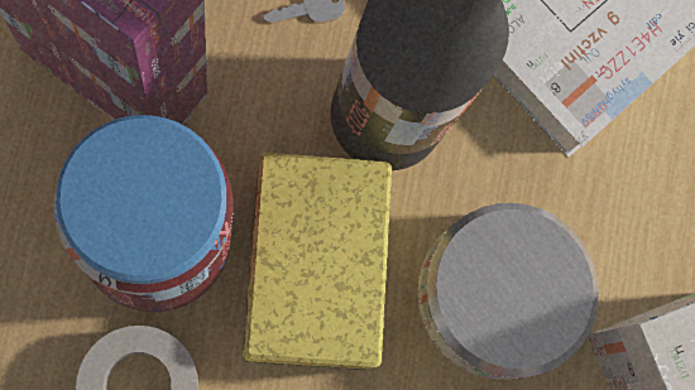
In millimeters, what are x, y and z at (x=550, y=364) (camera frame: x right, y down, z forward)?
(97, 81, 551)

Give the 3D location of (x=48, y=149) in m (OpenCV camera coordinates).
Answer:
(-0.151, -0.023, 0.578)

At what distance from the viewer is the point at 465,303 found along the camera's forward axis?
0.551m

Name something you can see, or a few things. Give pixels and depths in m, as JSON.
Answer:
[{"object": "jar", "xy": [145, 212], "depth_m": 0.462}, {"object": "sponge", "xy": [317, 261], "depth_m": 0.545}]

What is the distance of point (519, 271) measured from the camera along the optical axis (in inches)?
21.92

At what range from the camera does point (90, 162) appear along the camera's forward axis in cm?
46.4

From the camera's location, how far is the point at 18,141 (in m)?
0.577

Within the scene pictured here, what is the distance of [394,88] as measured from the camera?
46.5 centimetres

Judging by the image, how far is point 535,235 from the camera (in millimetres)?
561

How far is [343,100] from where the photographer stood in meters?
0.545

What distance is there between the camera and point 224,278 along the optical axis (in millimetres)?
575
